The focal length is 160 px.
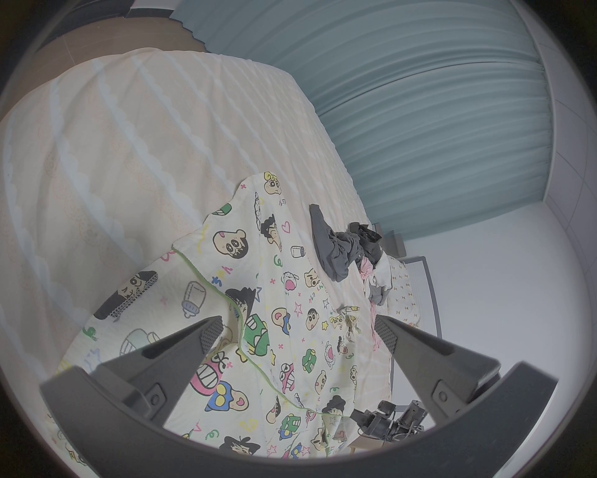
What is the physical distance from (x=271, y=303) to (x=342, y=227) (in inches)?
17.44

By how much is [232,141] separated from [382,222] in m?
1.834

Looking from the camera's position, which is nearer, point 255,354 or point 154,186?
point 154,186

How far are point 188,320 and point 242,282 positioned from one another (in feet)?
0.229

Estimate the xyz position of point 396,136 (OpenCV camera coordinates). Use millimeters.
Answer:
(769, -795, 997)

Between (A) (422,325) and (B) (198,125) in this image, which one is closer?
(B) (198,125)

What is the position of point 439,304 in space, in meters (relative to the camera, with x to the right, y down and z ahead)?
(1.315, 0.610, 1.120)

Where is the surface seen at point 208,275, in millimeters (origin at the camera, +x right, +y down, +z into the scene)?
(-89, 37, 148)

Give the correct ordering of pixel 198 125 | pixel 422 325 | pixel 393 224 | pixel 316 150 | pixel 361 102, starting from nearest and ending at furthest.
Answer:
1. pixel 198 125
2. pixel 316 150
3. pixel 361 102
4. pixel 422 325
5. pixel 393 224

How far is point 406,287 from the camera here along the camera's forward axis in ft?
4.286

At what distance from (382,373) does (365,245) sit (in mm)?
872

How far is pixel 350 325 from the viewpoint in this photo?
442mm

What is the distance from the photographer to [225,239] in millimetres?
188

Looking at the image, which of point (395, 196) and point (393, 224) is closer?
point (395, 196)

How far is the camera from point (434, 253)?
1.458 metres

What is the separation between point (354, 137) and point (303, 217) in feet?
3.698

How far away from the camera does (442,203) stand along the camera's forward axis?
4.224ft

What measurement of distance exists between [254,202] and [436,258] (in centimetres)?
199.2

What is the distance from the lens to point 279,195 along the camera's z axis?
293mm

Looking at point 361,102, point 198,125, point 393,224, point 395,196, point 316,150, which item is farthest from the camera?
point 393,224

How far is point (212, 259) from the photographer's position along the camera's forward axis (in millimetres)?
161

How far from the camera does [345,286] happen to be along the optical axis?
0.495 m

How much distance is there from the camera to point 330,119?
40.58 inches
